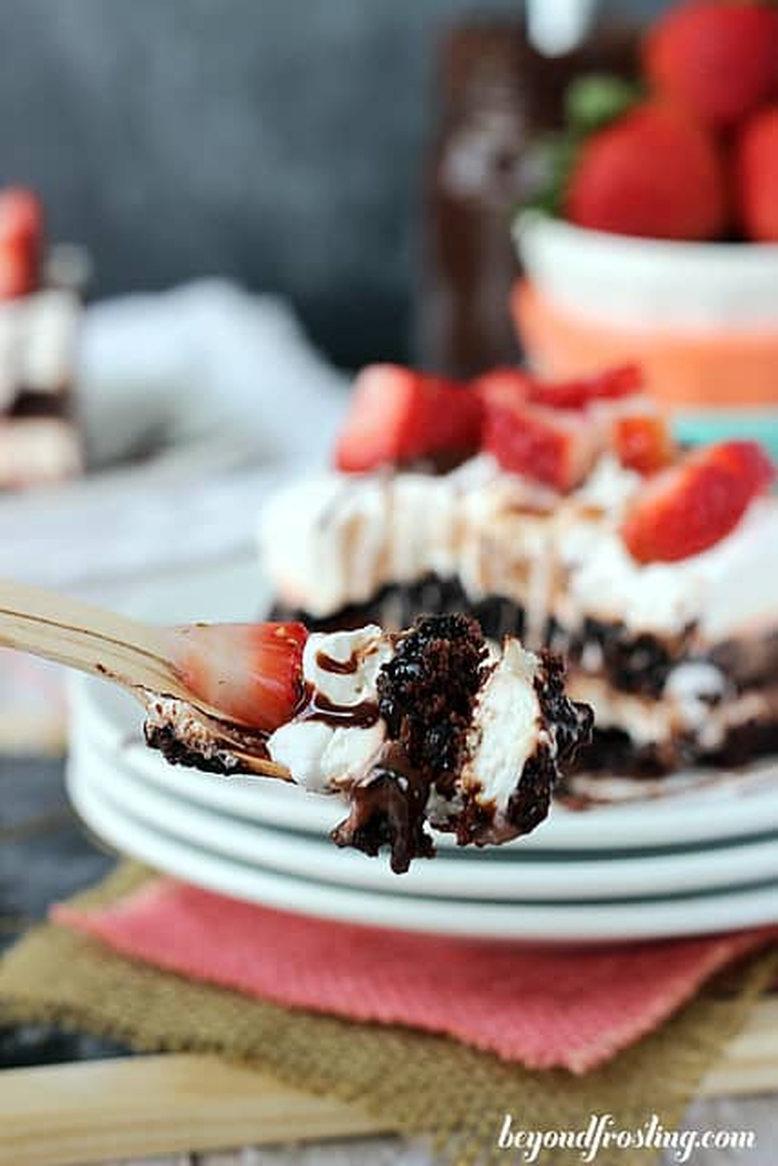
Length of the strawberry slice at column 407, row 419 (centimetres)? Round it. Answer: Looks like 3 centimetres.
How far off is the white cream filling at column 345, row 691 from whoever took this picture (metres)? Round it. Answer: 0.43 metres.
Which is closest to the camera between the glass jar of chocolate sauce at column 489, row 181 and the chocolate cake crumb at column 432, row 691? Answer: Pretty sure it's the chocolate cake crumb.
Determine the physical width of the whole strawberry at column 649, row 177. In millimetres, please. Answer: I'd estimate 39 millimetres.
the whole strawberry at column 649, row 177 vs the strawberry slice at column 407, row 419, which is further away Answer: the whole strawberry
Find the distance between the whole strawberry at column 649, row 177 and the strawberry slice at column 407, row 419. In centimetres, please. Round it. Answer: Straight line: 19 centimetres.
